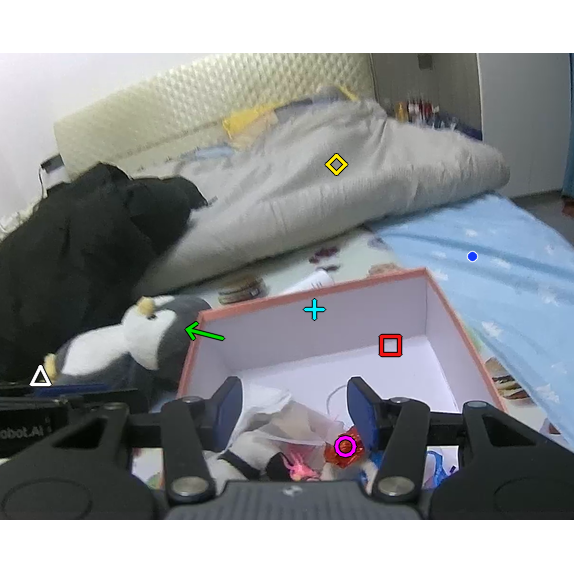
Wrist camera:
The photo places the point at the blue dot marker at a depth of 59 centimeters.
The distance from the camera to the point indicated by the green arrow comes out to 49 centimeters.
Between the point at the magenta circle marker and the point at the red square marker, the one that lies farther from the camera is the point at the red square marker.
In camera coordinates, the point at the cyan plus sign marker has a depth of 45 centimeters.
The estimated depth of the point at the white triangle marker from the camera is 58 centimeters.
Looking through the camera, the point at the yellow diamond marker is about 91 centimeters away.
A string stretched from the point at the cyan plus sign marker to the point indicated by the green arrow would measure 18 centimeters.
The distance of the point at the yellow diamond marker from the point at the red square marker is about 60 centimeters.
